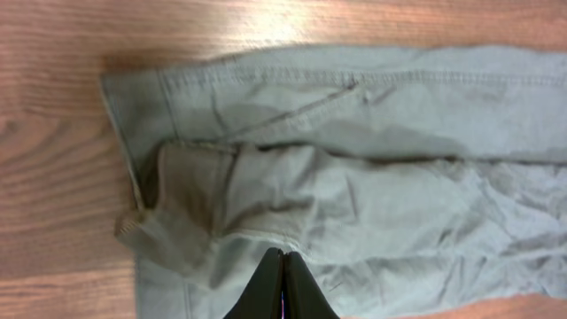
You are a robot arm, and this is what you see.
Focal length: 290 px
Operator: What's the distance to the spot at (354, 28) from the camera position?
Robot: around 0.22 m
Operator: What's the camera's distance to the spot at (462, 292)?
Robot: around 0.29 m
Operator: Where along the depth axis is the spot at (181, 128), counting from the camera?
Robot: around 0.21 m
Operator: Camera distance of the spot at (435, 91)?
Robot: around 0.25 m
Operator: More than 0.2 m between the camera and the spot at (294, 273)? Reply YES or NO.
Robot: NO
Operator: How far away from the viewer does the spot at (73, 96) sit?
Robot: around 0.19 m
